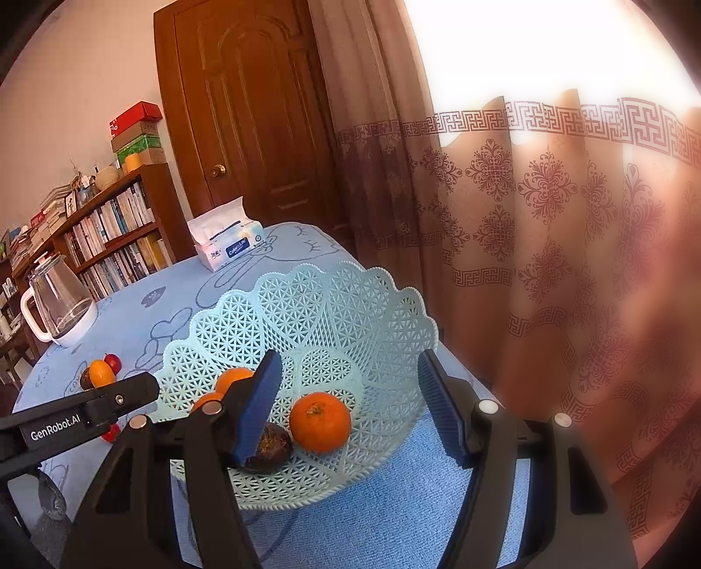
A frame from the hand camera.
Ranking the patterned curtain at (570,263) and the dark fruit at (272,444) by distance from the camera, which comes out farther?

The patterned curtain.

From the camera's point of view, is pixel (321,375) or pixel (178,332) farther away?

Pixel (178,332).

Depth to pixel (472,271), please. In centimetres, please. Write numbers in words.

Sixty-six centimetres.

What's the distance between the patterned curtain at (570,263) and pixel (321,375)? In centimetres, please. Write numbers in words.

Fifty centimetres.

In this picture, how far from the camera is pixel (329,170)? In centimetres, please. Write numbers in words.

One hundred twenty-one centimetres.

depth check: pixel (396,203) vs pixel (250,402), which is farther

Pixel (396,203).

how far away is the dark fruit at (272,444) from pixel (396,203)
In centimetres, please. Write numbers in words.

Eighty-seven centimetres.

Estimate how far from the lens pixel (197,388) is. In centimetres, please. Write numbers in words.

Nineteen centimetres.

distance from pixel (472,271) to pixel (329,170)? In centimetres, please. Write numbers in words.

Eighty-six centimetres.

